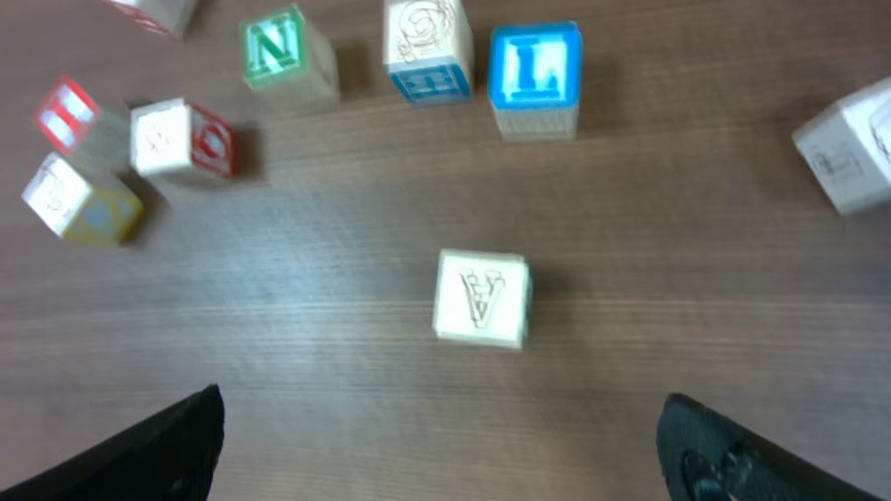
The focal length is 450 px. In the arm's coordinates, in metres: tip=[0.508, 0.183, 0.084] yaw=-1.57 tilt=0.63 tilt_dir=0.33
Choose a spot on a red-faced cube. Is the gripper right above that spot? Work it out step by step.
Red-faced cube: pixel (184, 139)
Spot straight below the gripper: (493, 371)
Offset right in the picture ≈ -0.132 m
Offset up in the picture ≈ 0.099 m
Picture right, in the arm's axes = (cos(yaw), sin(yaw)) = (cos(-1.57), sin(-1.57)) = (0.001, -1.000)
Picture up, in the arm's axes = (-sin(yaw), cos(yaw)) = (1.000, 0.001)
Move = offset right * picture right + offset up * picture up = -0.132 * (0.001, -1.000) + 0.099 * (1.000, 0.001) = (0.099, 0.132) m
New position = tip + move = (0.508, 0.183) + (0.099, 0.132) = (0.607, 0.315) m
Distance to move = sqrt(0.099^2 + 0.132^2) = 0.165 m
Lined up (within 0.02 m)? 0.165 >= 0.02, so no
